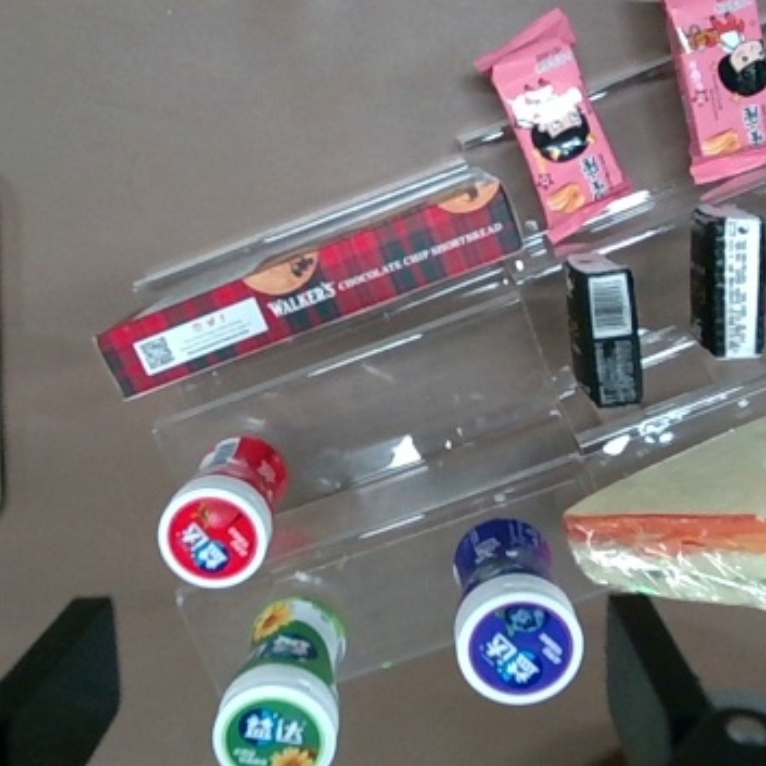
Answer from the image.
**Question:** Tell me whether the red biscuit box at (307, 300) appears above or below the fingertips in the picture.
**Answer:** above

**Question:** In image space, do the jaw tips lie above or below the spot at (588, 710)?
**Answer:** above

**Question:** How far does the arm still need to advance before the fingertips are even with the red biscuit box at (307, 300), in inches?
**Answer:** 12.1 in

